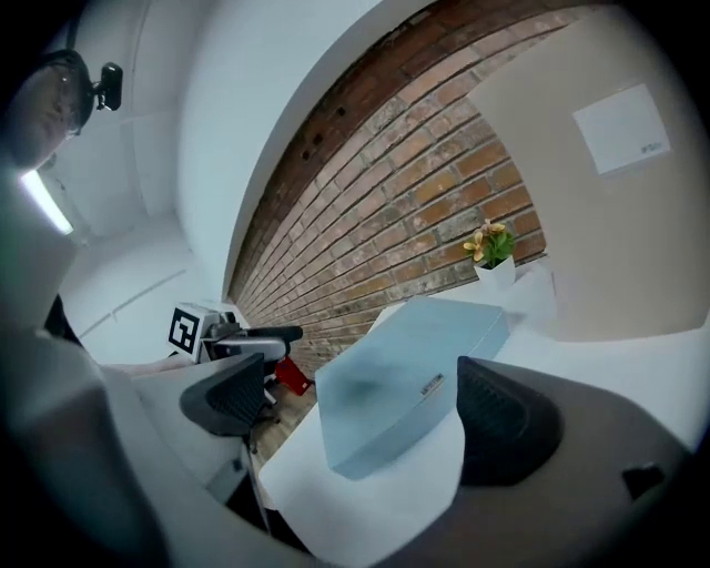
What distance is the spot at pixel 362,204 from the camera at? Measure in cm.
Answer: 48.9 cm.
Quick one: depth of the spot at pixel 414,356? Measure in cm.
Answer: 23.6 cm.
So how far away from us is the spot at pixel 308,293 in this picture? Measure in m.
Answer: 0.850 m.
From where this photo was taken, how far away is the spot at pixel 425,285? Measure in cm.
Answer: 49.9 cm.
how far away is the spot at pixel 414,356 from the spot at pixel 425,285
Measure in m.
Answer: 0.306 m.
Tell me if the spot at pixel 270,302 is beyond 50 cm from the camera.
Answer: Yes.
